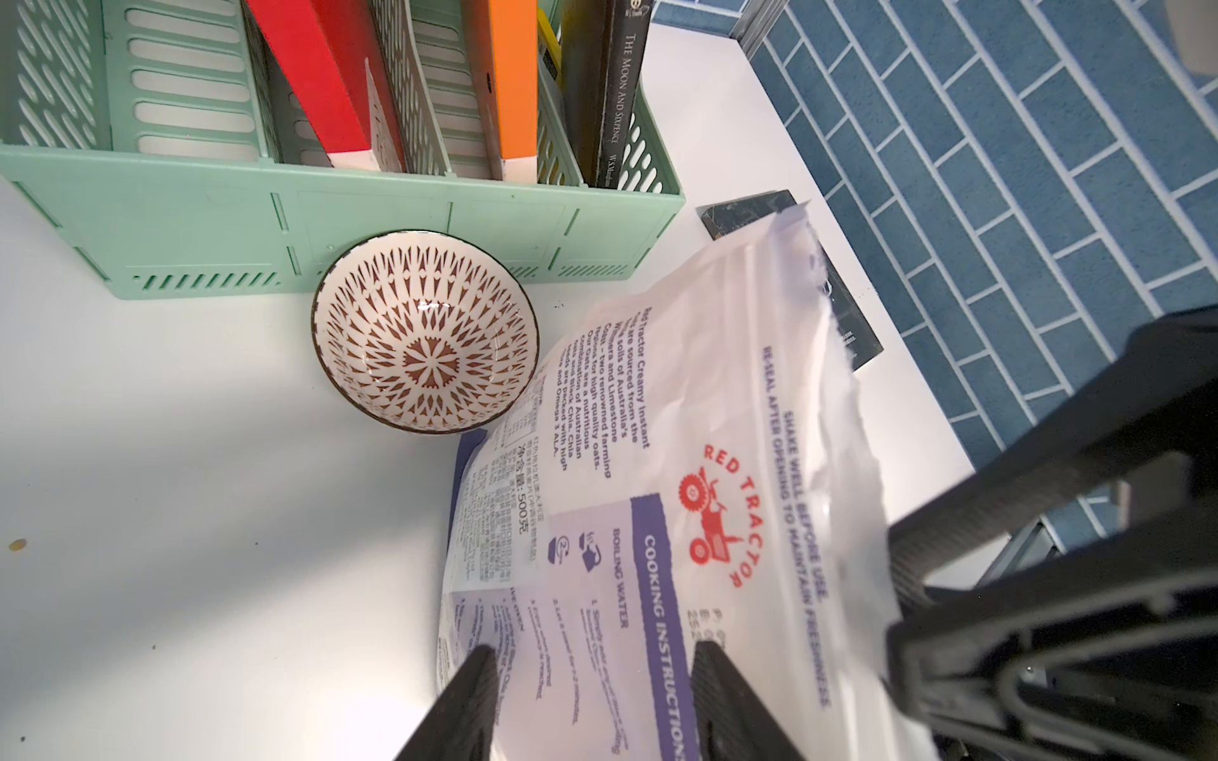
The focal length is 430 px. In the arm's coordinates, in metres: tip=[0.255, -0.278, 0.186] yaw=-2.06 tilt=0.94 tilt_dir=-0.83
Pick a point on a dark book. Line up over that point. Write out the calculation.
Dark book: pixel (619, 45)
Spot straight below the gripper: (539, 636)
Error right in the image ≈ 0.010 m
Error up in the image ≈ 0.213 m
Image right, in the arm's axes = (cos(yaw), sin(yaw)) = (cos(-2.06), sin(-2.06)) = (-0.470, -0.883)
Image up, in the arm's axes = (-sin(yaw), cos(yaw)) = (0.883, -0.470)
Move = error right × image right + error up × image up = 0.010 × (-0.470, -0.883) + 0.213 × (0.883, -0.470) = (0.183, -0.109) m
New position = tip + move = (0.255, -0.278) + (0.183, -0.109) = (0.438, -0.387) m
Length of the move = √(0.183² + (-0.109)²) = 0.213 m
Lined up to begin with (within 0.02 m)? 0.213 ≥ 0.02, so no
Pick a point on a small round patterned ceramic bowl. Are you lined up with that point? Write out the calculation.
Small round patterned ceramic bowl: pixel (425, 321)
Spot straight below the gripper: (539, 636)
Error right in the image ≈ -0.047 m
Error up in the image ≈ 0.163 m
Image right, in the arm's axes = (cos(yaw), sin(yaw)) = (cos(-2.06), sin(-2.06)) = (-0.470, -0.883)
Image up, in the arm's axes = (-sin(yaw), cos(yaw)) = (0.883, -0.470)
Move = error right × image right + error up × image up = -0.047 × (-0.470, -0.883) + 0.163 × (0.883, -0.470) = (0.166, -0.035) m
New position = tip + move = (0.255, -0.278) + (0.166, -0.035) = (0.421, -0.313) m
Length of the move = √(0.166² + (-0.035)²) = 0.170 m
Lined up (within 0.02 m)? 0.170 ≥ 0.02, so no
